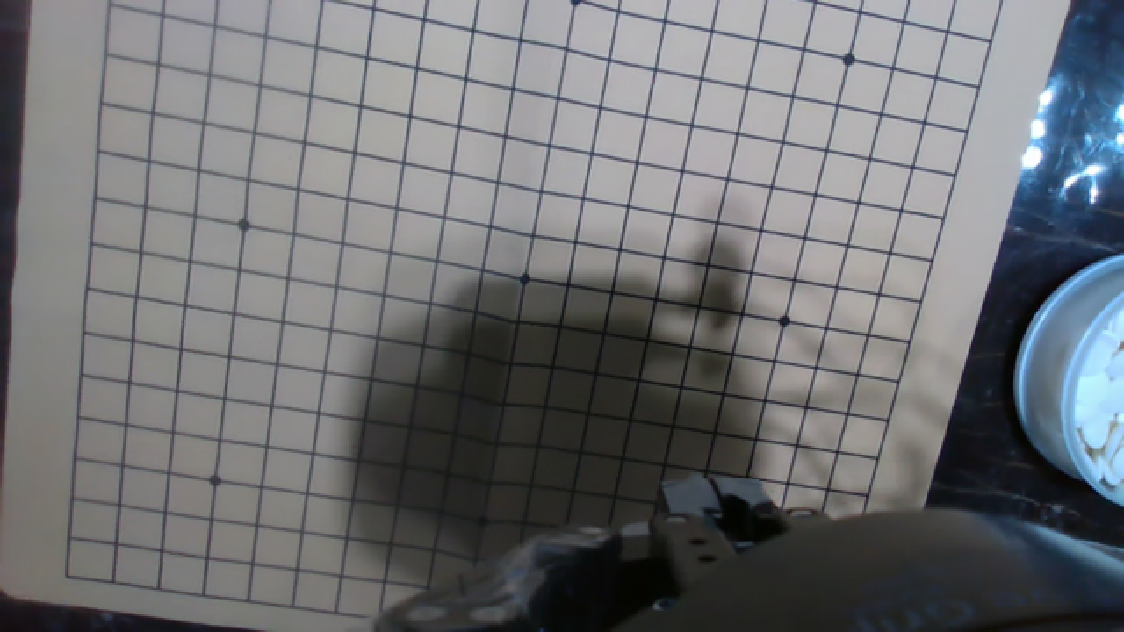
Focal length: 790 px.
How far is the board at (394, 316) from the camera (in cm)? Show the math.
Real span ~ 49.5 cm
Edges: (13, 316), (975, 316)
Apparent span = 975 - 13 = 962 px
Depth = focal length * real span / apparent span = 790 * 49.5 / 962 = 40.6 cm
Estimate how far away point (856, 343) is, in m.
0.429
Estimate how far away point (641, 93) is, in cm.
39.4
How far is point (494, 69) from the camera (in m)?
0.386
